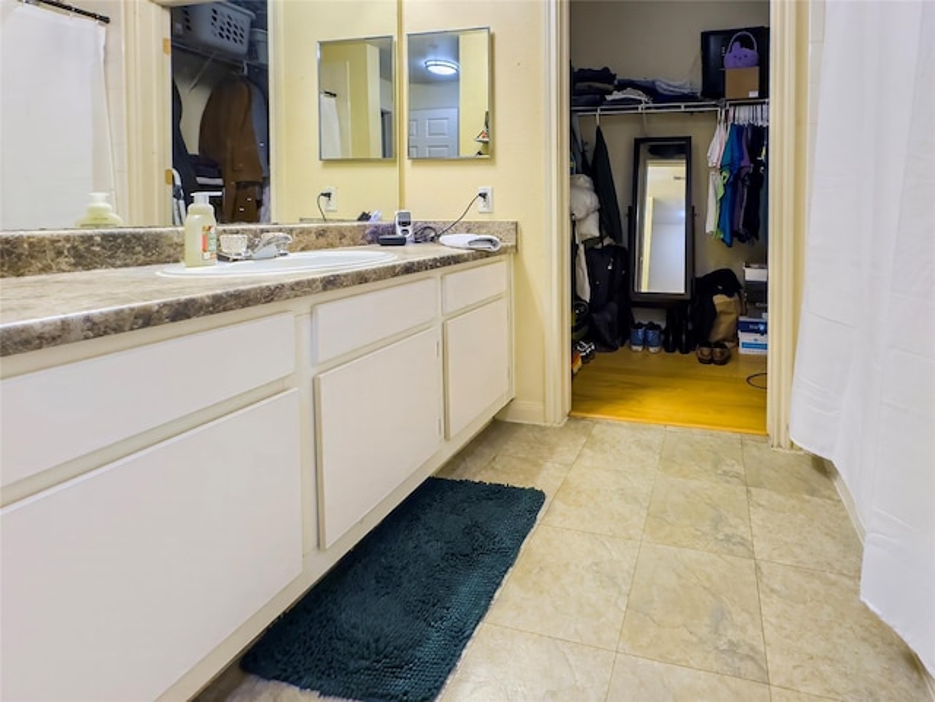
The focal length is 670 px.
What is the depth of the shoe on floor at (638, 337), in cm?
452.0
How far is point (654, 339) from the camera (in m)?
4.47
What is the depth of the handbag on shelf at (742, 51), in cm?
419.1
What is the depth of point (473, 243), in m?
2.43
